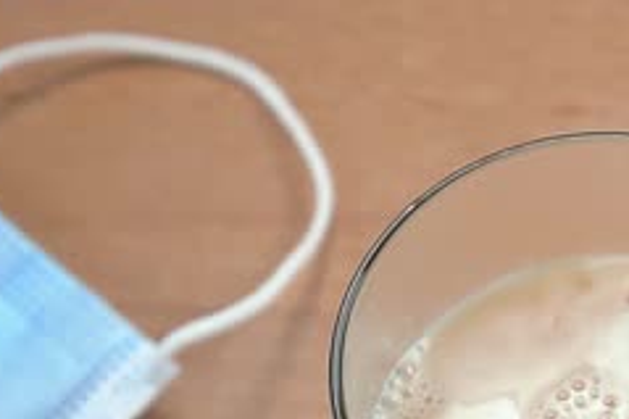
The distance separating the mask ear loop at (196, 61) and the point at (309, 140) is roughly 3.8 centimeters.
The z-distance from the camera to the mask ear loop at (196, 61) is 55.2 centimeters.
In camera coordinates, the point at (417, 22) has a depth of 55.6 centimeters.
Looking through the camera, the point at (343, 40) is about 55.4 centimeters away.
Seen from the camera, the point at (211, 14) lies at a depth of 56.0 centimeters.
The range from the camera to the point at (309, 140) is 53.3 centimeters.
